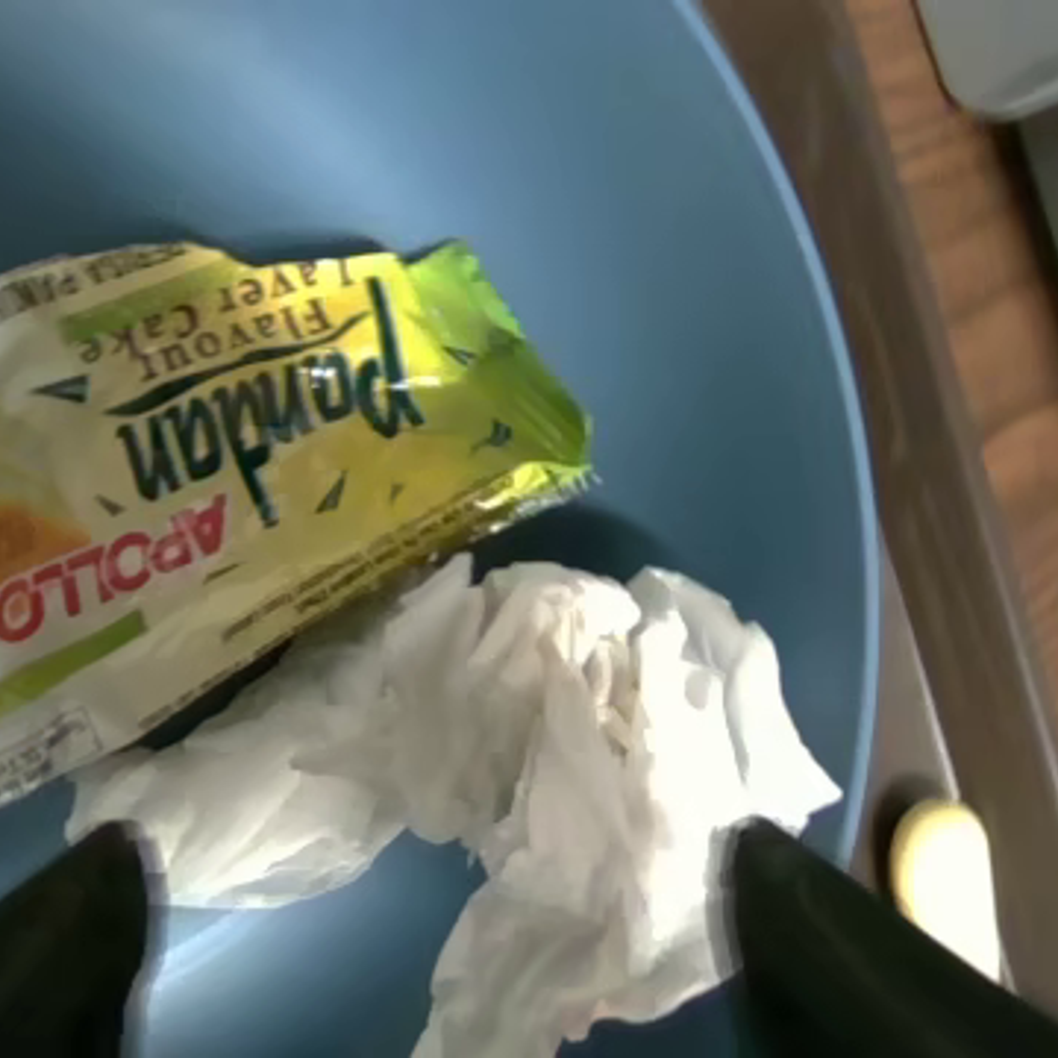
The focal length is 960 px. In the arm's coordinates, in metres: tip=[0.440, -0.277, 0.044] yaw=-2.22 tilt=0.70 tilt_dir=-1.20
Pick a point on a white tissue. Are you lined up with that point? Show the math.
White tissue: at (533, 715)
Spot straight below the gripper: (348, 831)
Offset right in the image ≈ 0.015 m
Offset up in the image ≈ 0.015 m
Image right, in the arm's axes = (cos(yaw), sin(yaw)) = (cos(-2.22), sin(-2.22)) = (-0.605, -0.797)
Image up, in the arm's axes = (-sin(yaw), cos(yaw)) = (0.797, -0.605)
Move = offset right × image right + offset up × image up = 0.015 × (-0.605, -0.797) + 0.015 × (0.797, -0.605) = (0.003, -0.021) m
Goal = tip + move = (0.440, -0.277) + (0.003, -0.021) = (0.443, -0.298) m
Distance to move = √(0.003² + (-0.021)²) = 0.021 m
Lined up (within 0.02 m)? 0.021 ≥ 0.02, so no
